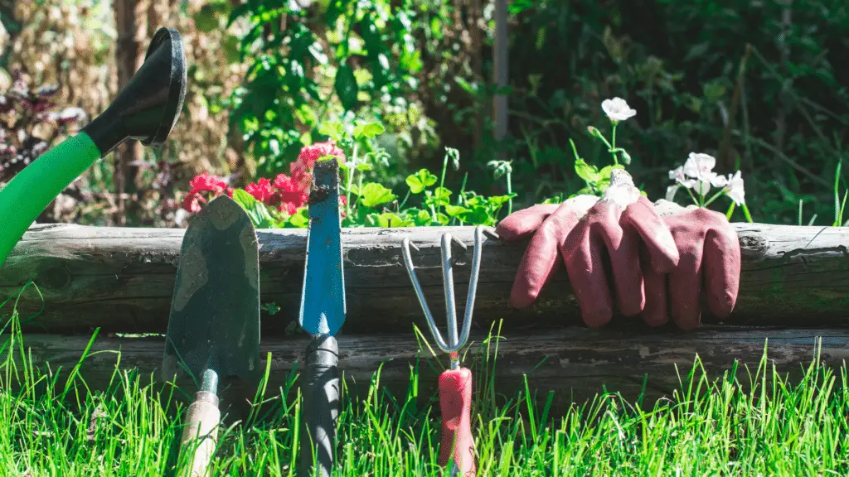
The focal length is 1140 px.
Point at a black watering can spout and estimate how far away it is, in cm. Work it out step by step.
Pixel: (146, 98)
Edge pixels: (105, 154), (181, 41)
Size in pixels = sqrt((181 - 105)^2 + (154 - 41)^2) = 136 px
Actual size ≈ 10.7 cm
Depth = focal length * actual size / size in pixels = 1140 * 10.7 / 136 = 89.7 cm
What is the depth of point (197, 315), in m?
0.994
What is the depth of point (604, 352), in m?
0.996
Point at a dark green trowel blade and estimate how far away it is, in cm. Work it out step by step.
Pixel: (216, 296)
Edge pixels: (198, 381), (225, 196)
Size in pixels = sqrt((225 - 198)^2 + (381 - 196)^2) = 187 px
Actual size ≈ 16.4 cm
Depth = focal length * actual size / size in pixels = 1140 * 16.4 / 187 = 100.0 cm
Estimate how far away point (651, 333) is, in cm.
100.1
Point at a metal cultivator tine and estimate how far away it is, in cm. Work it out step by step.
Pixel: (449, 294)
Edge pixels: (446, 233), (453, 368)
Size in pixels = sqrt((453 - 446)^2 + (368 - 233)^2) = 135 px
Actual size ≈ 10.8 cm
Depth = focal length * actual size / size in pixels = 1140 * 10.8 / 135 = 91.2 cm
